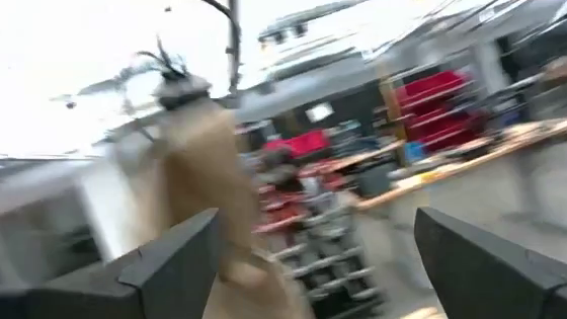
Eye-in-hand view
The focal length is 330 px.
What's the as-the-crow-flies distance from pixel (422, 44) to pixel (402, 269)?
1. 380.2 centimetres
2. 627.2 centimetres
1
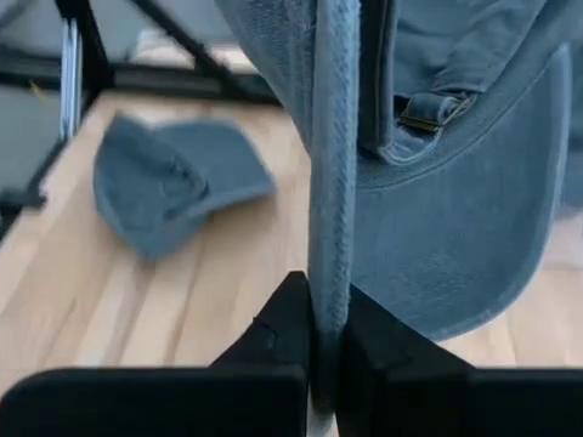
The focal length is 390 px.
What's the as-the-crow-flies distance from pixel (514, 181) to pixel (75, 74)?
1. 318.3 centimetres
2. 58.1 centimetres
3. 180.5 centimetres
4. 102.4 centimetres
2
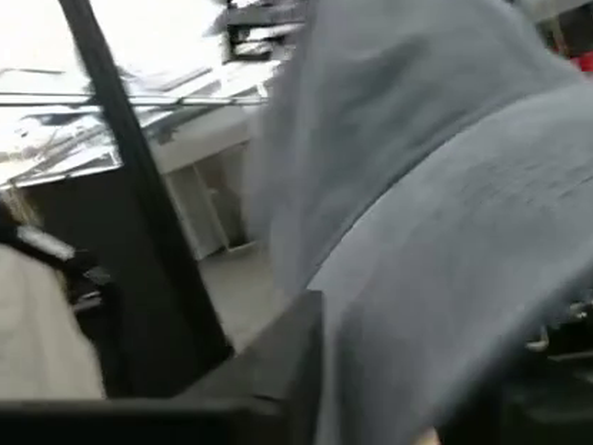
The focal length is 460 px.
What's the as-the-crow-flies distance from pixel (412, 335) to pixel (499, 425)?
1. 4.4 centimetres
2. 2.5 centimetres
2
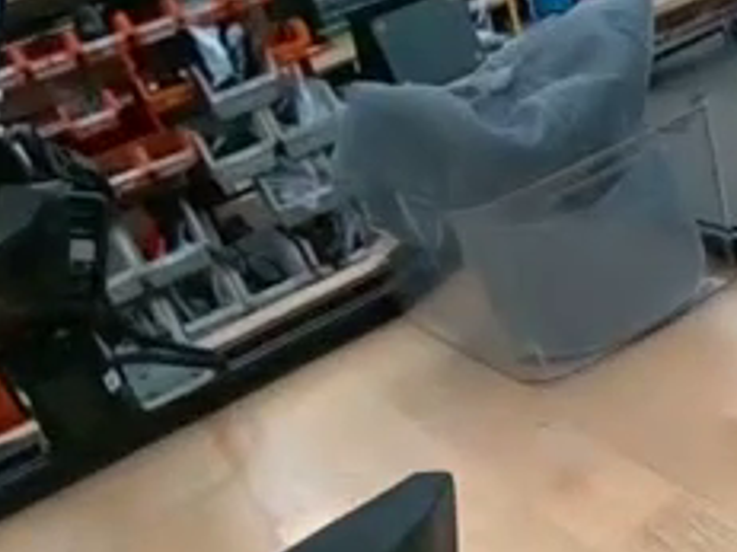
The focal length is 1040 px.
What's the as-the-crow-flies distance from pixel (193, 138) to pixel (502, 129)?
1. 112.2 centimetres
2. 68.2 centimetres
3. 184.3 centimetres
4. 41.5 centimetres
3
